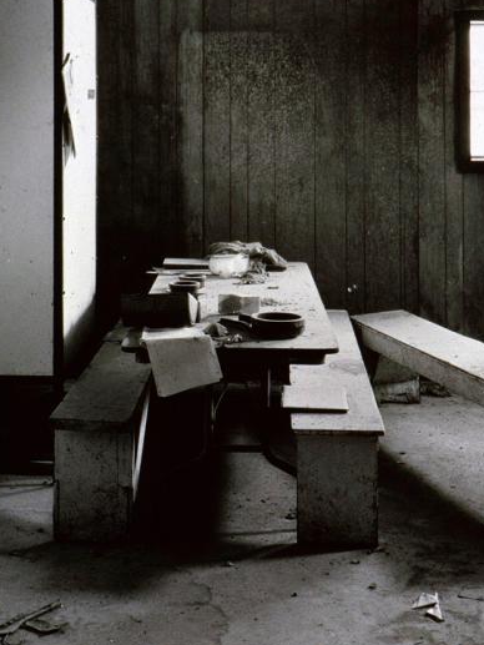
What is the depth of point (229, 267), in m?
4.117
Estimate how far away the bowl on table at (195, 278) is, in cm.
396.1
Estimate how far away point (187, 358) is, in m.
2.717
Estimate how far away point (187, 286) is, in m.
3.490
